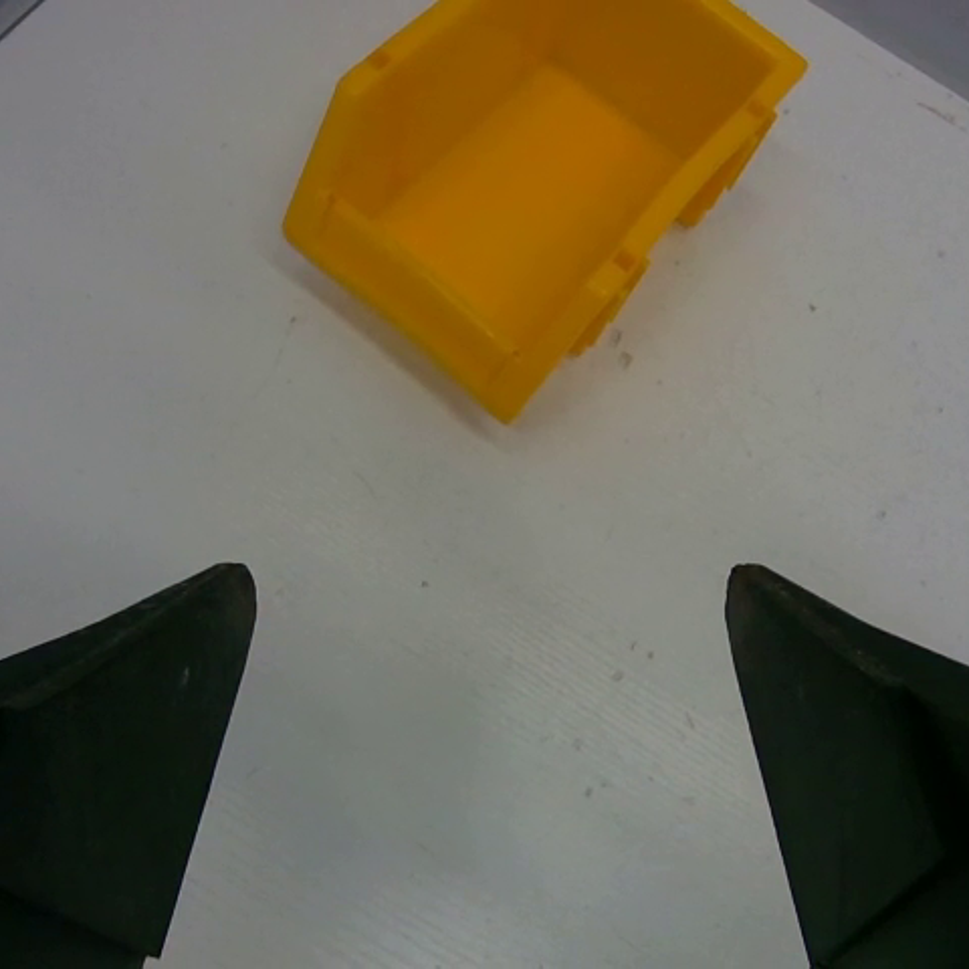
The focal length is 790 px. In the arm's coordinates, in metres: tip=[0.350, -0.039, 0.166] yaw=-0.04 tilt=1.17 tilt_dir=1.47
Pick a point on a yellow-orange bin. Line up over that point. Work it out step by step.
Yellow-orange bin: pixel (505, 160)
Going straight down, the gripper lands at: (437, 689)
Gap right in the picture ≈ 0.021 m
Gap up in the picture ≈ 0.238 m
Picture right, in the arm's axes = (cos(yaw), sin(yaw)) = (cos(-0.04), sin(-0.04)) = (0.999, -0.040)
Picture up, in the arm's axes = (-sin(yaw), cos(yaw)) = (0.040, 0.999)
Move = gap right * picture right + gap up * picture up = 0.021 * (0.999, -0.040) + 0.238 * (0.040, 0.999) = (0.030, 0.237) m
New position = tip + move = (0.350, -0.039) + (0.030, 0.237) = (0.380, 0.198) m
Length of the move = sqrt(0.030^2 + 0.237^2) = 0.239 m
Lined up before the move (within 0.02 m)? 0.239 >= 0.02, so no
